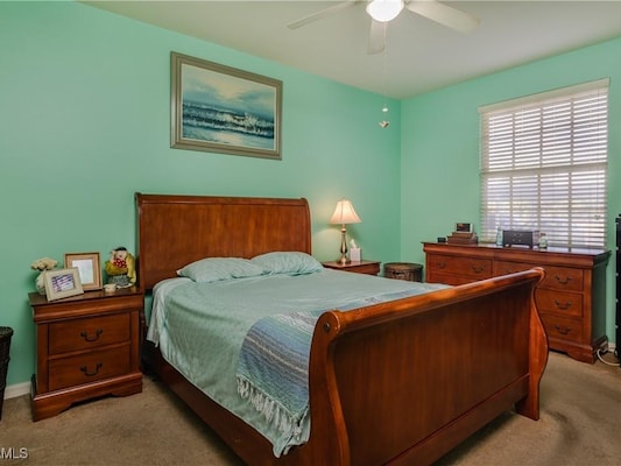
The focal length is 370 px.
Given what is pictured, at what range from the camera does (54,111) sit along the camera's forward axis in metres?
2.60

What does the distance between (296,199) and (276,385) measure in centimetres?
248

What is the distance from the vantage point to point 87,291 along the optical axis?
8.27 feet

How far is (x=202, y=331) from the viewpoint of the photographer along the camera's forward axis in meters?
1.95

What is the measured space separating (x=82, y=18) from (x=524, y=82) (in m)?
3.85

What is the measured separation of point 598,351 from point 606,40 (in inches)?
103

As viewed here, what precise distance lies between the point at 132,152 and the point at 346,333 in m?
2.45

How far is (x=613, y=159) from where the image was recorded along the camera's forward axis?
3075mm

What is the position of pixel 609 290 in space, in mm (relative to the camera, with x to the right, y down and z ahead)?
(2575, 496, 3092)

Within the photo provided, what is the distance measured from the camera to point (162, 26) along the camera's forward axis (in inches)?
117

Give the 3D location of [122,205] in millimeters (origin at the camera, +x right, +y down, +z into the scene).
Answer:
(-1415, -207, 2885)

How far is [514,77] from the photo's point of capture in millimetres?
3698

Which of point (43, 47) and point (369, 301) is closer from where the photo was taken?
point (369, 301)

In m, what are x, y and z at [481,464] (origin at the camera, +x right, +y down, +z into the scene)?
(0.80, 1.08, 1.71)

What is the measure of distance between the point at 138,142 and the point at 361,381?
2536mm

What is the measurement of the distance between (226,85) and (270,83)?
1.50 feet

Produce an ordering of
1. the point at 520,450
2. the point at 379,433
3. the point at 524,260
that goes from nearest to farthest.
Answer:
1. the point at 379,433
2. the point at 520,450
3. the point at 524,260

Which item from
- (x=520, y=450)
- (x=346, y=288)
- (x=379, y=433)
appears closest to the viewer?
(x=379, y=433)

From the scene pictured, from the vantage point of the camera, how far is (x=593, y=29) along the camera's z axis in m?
2.86

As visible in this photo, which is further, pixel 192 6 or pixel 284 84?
pixel 284 84

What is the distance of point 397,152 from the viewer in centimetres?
479

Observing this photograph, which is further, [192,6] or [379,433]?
[192,6]

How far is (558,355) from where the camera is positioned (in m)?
3.02
